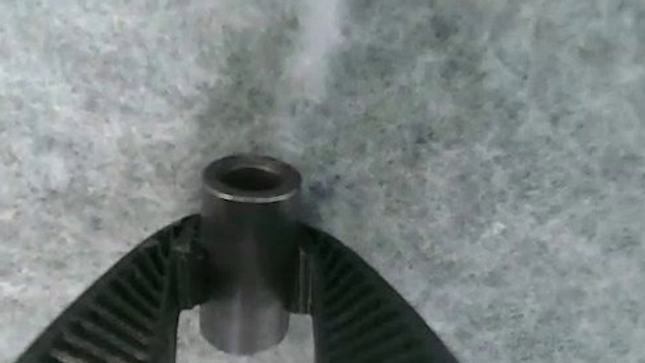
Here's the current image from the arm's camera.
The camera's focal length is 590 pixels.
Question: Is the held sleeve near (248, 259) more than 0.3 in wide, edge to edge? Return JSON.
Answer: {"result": true}

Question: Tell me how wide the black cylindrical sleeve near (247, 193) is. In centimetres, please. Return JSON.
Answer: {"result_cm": 1.7}

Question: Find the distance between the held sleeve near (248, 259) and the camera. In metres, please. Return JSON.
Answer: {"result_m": 0.109}

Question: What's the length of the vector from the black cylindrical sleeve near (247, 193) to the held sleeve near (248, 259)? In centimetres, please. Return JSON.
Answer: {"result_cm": 1.3}

